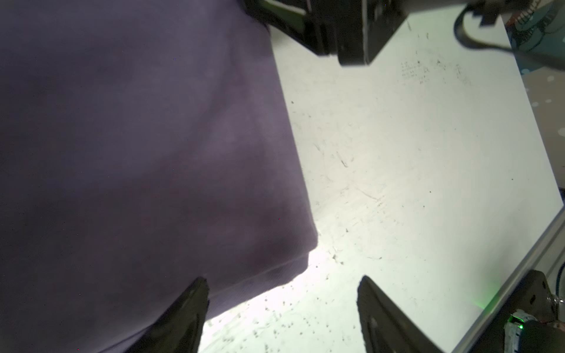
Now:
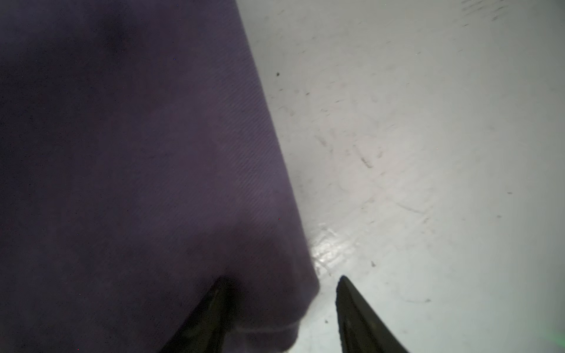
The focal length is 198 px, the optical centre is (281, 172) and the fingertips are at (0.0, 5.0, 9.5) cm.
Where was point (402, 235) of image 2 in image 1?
[364, 213]
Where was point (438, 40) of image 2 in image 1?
[388, 91]
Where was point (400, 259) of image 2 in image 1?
[363, 229]
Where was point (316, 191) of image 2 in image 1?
[313, 179]
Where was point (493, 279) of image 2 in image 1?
[421, 248]
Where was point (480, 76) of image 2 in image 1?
[413, 116]
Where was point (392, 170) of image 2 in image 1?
[360, 170]
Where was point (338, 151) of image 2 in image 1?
[327, 155]
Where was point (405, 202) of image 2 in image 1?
[367, 191]
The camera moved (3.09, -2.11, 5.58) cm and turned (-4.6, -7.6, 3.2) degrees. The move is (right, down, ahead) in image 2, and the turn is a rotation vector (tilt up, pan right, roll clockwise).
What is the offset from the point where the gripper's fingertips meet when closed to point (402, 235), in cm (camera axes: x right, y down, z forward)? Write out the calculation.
In image 1: (364, 213)
Lens distortion: small
With the camera's turn undone = (364, 213) rotated by (4.6, 7.6, -3.2) degrees = (397, 193)
Shift in y = 193 - 235 = -42 px
Pixels from centre = 193 - 172 = 21 px
Depth = (focal length · move down - pixels from centre · move ahead) / shift = (198 · (-2.11) - 21 · 5.58) / (-42) = (-417.78 - 117.18) / (-42) = -534.96 / (-42) = 12.7 cm
Right of the camera ≈ 7.8 cm
Down from the camera ≈ 3.8 cm
From the fingertips = (right, down, depth) - fingertips = (7.8, 3.8, 12.7) - (0.0, 5.0, 9.5) = (7.8, -1.2, 3.2) cm
Is that point where the fingertips would close? no
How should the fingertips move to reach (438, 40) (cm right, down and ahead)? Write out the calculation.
In image 1: (388, 91)
Lens distortion: small
With the camera's turn undone = (388, 91) rotated by (4.6, 7.6, -3.2) degrees = (424, 56)
Shift in y = 56 - 40 = 16 px
Pixels from centre = 56 - 172 = -116 px
Depth = (focal length · move down - pixels from centre · move ahead) / shift = (198 · (-2.11) - (-116) · 5.58) / 16 = (-417.78 - (-647.28)) / 16 = 229.5 / 16 = 14.3 cm
Right of the camera ≈ 11.3 cm
Down from the camera ≈ -9.0 cm
From the fingertips = (right, down, depth) - fingertips = (11.3, -9.0, 14.3) - (0.0, 5.0, 9.5) = (11.3, -14.0, 4.8) cm
Is that point where the fingertips would close? no
